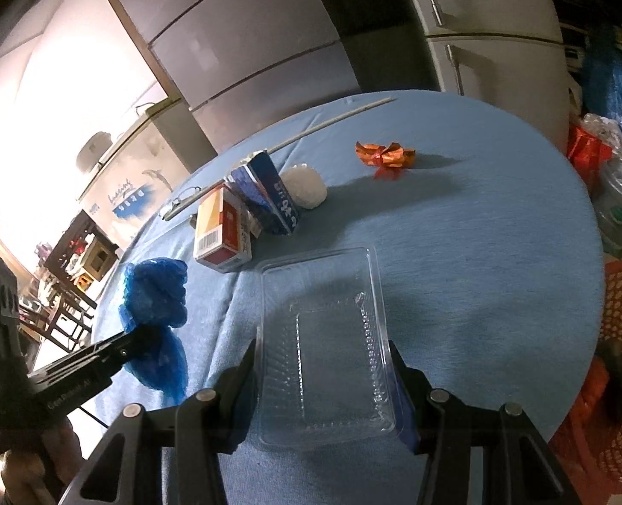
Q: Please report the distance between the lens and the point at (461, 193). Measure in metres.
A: 0.224 metres.
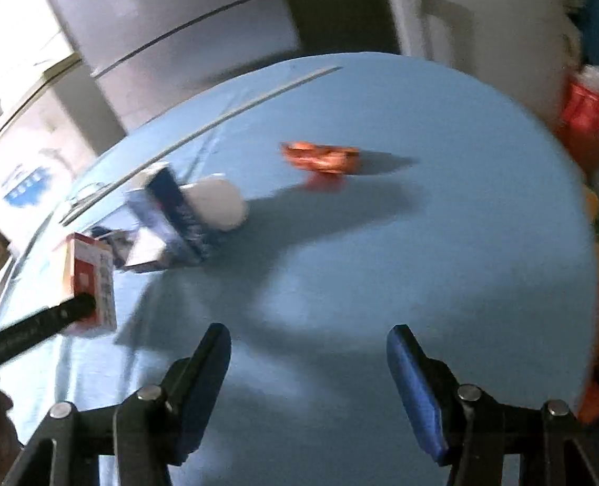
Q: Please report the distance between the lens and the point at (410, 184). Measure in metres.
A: 0.262 metres.
